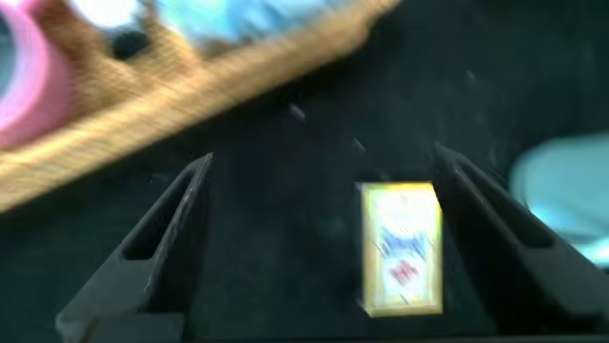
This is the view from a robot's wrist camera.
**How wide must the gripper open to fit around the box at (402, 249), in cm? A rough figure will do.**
6cm

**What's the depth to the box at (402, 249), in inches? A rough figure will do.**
9in

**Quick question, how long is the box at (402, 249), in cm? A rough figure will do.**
10cm

